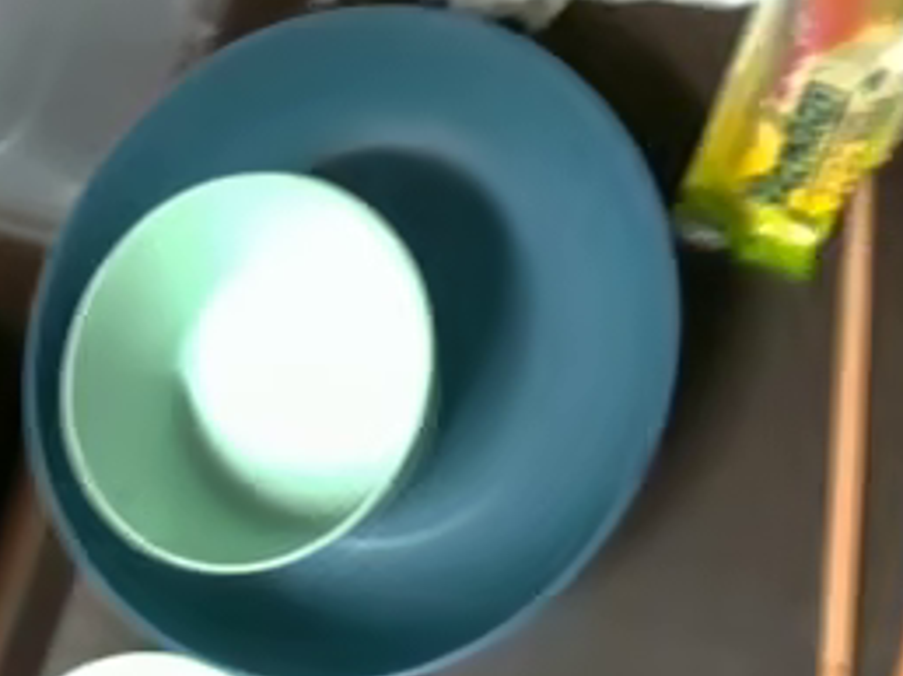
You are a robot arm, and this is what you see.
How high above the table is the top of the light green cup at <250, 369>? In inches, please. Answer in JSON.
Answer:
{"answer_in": 1.8}
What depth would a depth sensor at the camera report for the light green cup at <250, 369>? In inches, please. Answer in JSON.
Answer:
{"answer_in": 15.0}
